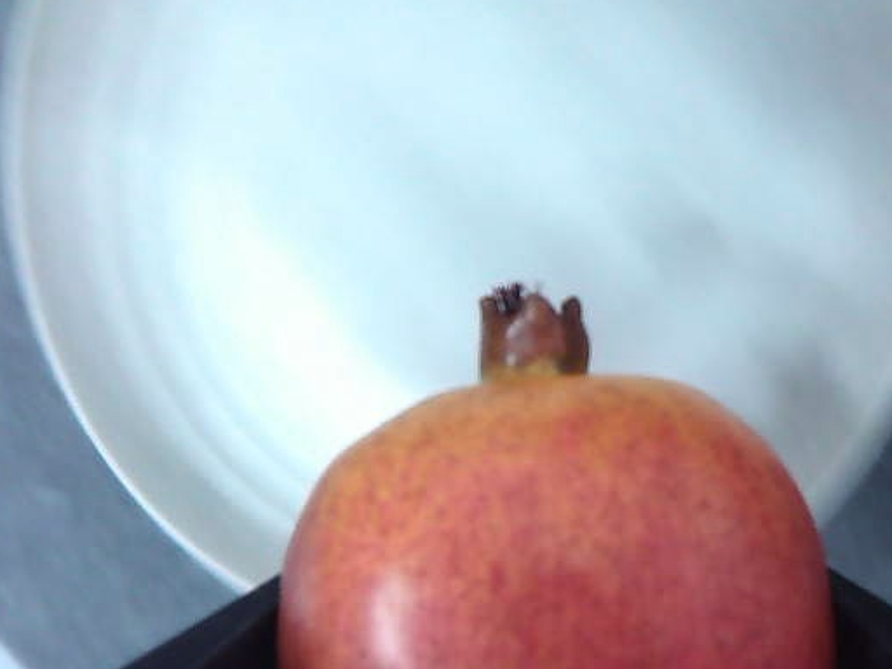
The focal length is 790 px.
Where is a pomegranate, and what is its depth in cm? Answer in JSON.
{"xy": [556, 615], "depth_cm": 8.1}
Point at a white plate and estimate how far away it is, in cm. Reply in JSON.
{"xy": [272, 190], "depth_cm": 19.1}
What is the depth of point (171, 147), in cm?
19.3
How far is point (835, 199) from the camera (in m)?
0.177
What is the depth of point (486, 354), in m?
0.108
